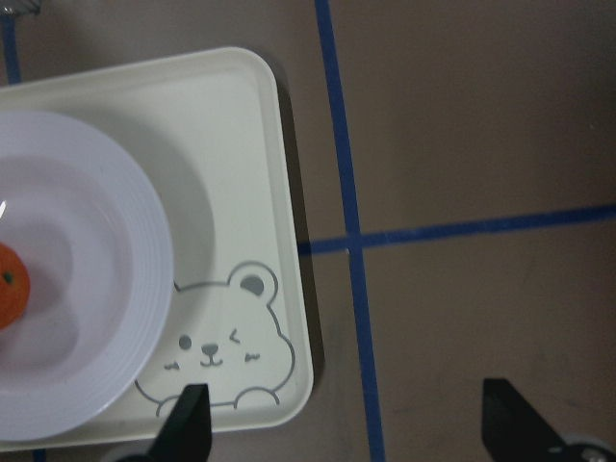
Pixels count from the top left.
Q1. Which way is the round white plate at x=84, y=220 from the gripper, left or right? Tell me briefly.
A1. Left, that's it.

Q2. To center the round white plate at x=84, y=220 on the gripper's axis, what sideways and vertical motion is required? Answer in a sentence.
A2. It's 17.8cm to the left and 4.6cm up in the gripper's frame.

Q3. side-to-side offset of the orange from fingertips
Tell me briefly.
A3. 22.2cm to the left or so.

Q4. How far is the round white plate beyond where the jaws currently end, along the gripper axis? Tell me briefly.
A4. Around 17.4cm to go.

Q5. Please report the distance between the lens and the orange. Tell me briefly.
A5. Approximately 31.6cm.

